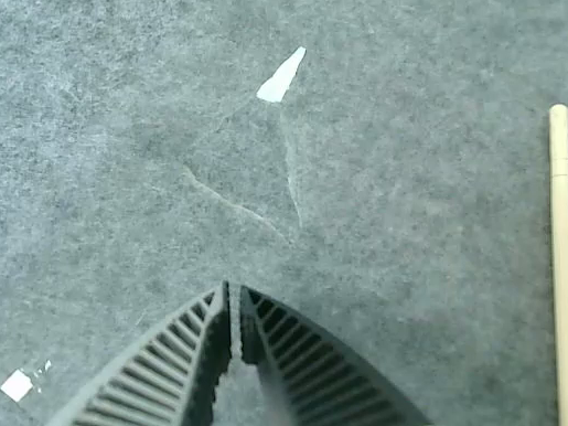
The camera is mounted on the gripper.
viewer distance to the spot at pixel x=286, y=51: 183 millimeters
the grey tabletop at x=72, y=152 camera depth: 172 millimeters
straight-line distance the grey tabletop at x=72, y=152 to the white paper scrap at x=280, y=76: 78 millimeters
the spot at pixel x=89, y=312 observed depth: 156 millimeters
